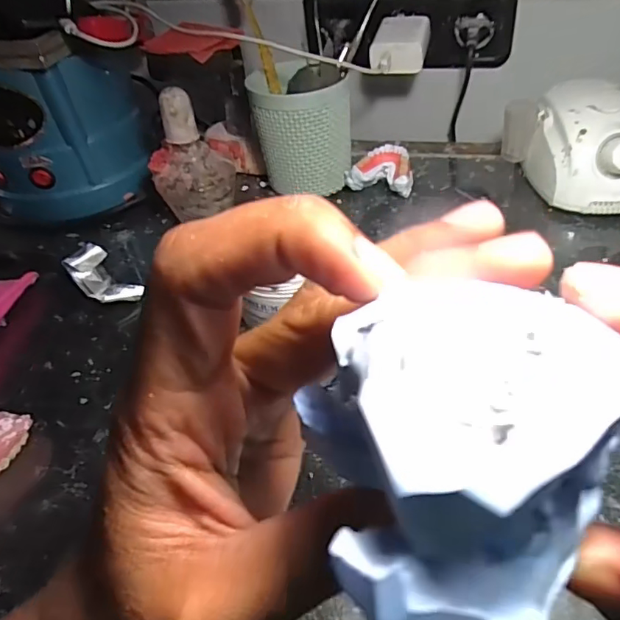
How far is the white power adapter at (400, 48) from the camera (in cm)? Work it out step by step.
Opposite edges: (369, 45), (428, 45)
True span ≈ 6.0 cm
Span in pixels = 428 - 369 = 59 px
Focal length ≈ 510 px
Distance from the camera = focal length * true span / span in pixels = 510 * 6.0 / 59 = 51.9 cm
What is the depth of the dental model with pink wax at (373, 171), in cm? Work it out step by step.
Opposite edges: (345, 175), (413, 175)
True span ≈ 6.9 cm
Span in pixels = 413 - 345 = 68 px
Distance from the camera = focal length * true span / span in pixels = 510 * 6.9 / 68 = 51.8 cm
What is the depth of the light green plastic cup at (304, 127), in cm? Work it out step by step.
Opposite edges: (298, 59), (298, 193)
True span ≈ 13.4 cm
Span in pixels = 193 - 59 = 134 px
Distance from the camera = focal length * true span / span in pixels = 510 * 13.4 / 134 = 51.0 cm
